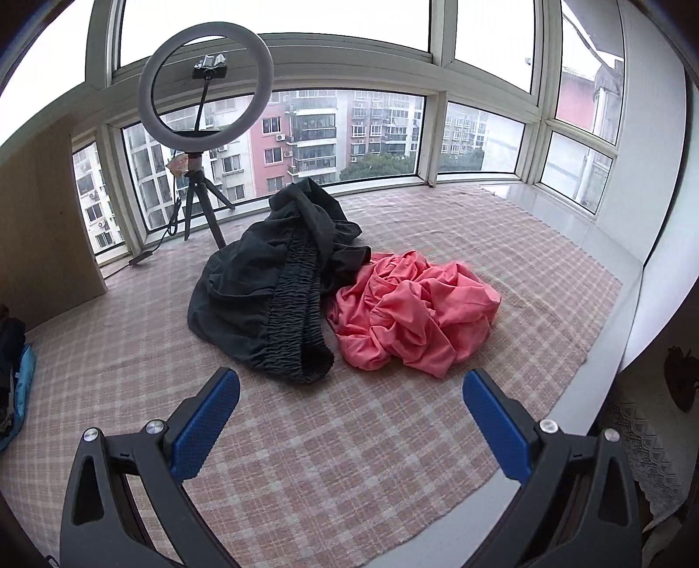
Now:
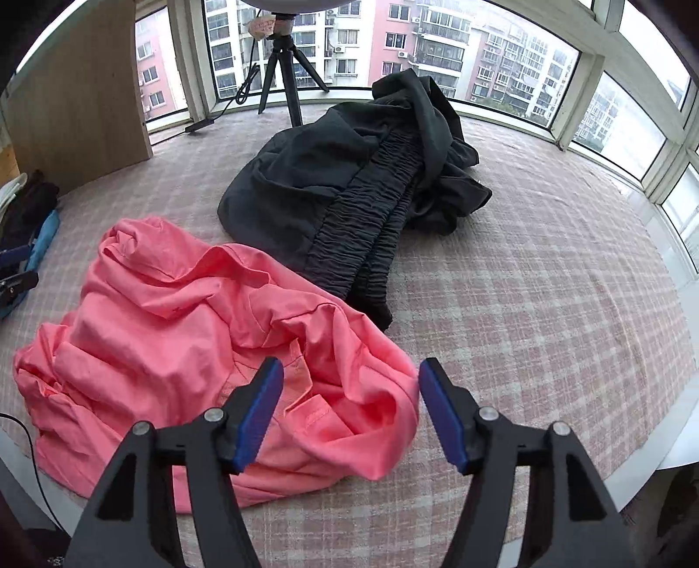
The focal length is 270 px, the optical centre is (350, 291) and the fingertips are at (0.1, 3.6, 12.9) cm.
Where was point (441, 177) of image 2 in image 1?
[332, 255]
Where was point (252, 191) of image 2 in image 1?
[211, 305]
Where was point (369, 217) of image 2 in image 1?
[297, 299]
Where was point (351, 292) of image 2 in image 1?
[303, 346]
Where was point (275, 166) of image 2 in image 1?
[223, 283]
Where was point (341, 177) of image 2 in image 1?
[271, 279]
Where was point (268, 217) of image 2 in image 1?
[230, 319]
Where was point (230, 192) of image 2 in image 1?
[193, 309]
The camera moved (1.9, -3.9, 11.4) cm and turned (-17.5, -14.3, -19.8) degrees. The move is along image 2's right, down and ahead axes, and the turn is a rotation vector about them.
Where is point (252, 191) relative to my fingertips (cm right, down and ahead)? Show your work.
In image 1: (211, 305)
Lens distortion: too large to triangulate
Estimated depth ≈ 27.2 cm
Right of the camera ≈ -10.8 cm
Down from the camera ≈ -11.2 cm
From the fingertips = (right, down, depth) - fingertips = (-10.8, -11.2, 27.2) - (0.1, 3.6, 12.9) = (-10.9, -14.8, 14.3) cm
Between the fingers? no
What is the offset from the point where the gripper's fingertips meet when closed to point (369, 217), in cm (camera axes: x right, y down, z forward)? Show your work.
In image 1: (297, 299)
Lens distortion: small
With the camera's turn undone = (297, 299) rotated by (17.5, 14.3, 19.8) degrees = (378, 209)
Shift in x = 378 - 369 = 9 px, too small to triangulate
Estimated depth ≈ 20.6 cm
Right of the camera ≈ 1.5 cm
Down from the camera ≈ -5.8 cm
From the fingertips = (right, down, depth) - fingertips = (1.5, -5.8, 20.6) - (0.1, 3.6, 12.9) = (1.4, -9.4, 7.7) cm
Between the fingers? no
